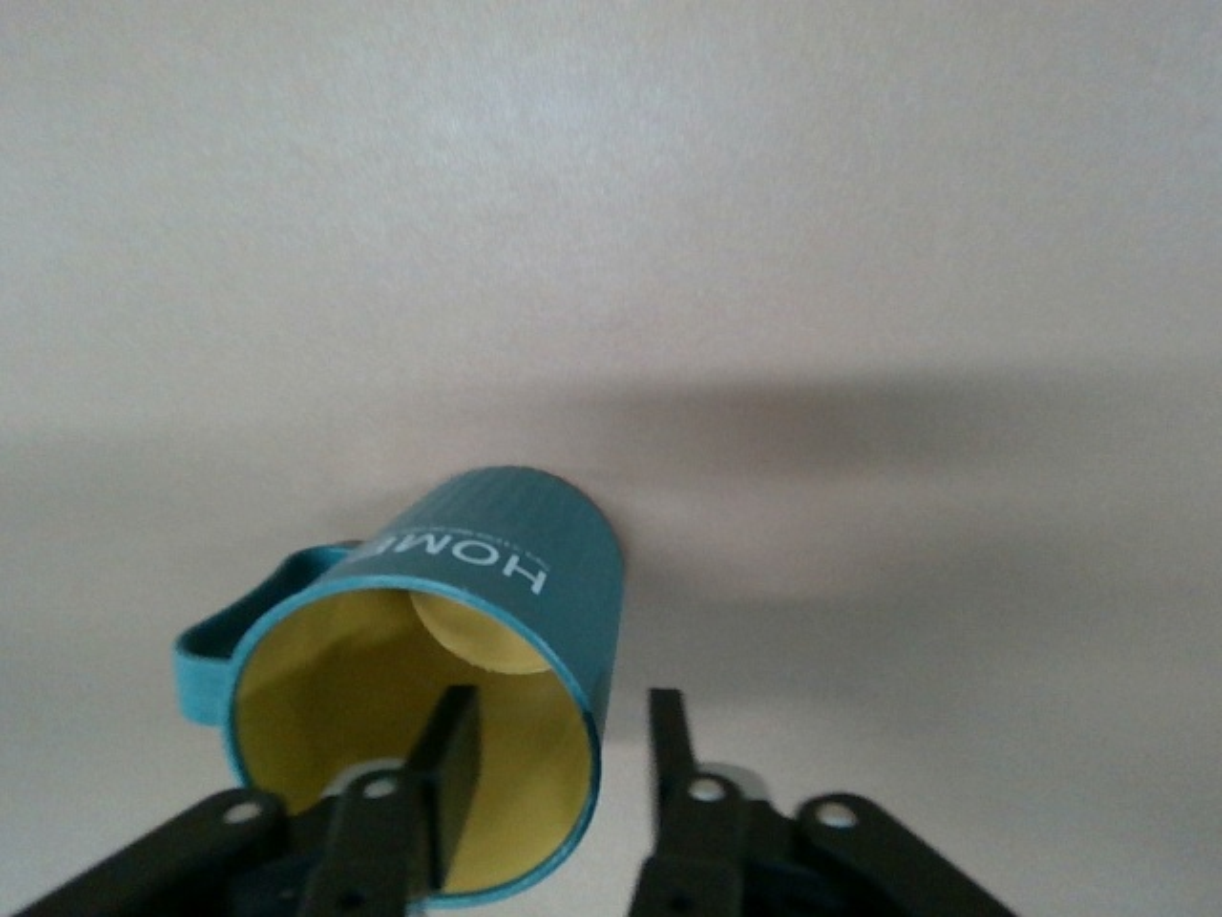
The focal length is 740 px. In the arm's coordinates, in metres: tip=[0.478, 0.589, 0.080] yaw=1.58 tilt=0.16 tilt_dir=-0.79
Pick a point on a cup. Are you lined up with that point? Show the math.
Cup: at (489, 591)
Spot straight below the gripper: (609, 583)
Error right in the image ~ -0.015 m
Error up in the image ~ 0.035 m
Image right, in the arm's axes = (cos(yaw), sin(yaw)) = (cos(1.58), sin(1.58)) = (-0.009, 1.000)
Image up, in the arm's axes = (-sin(yaw), cos(yaw)) = (-1.000, -0.009)
Move = error right * image right + error up * image up = -0.015 * (-0.009, 1.000) + 0.035 * (-1.000, -0.009) = (-0.035, -0.015) m
Goal = tip + move = (0.478, 0.589) + (-0.035, -0.015) = (0.443, 0.574) m
Distance to move = sqrt((-0.035)**2 + (-0.015)**2) = 0.038 m
Lined up (within 0.02 m)? 0.038 >= 0.02, so no
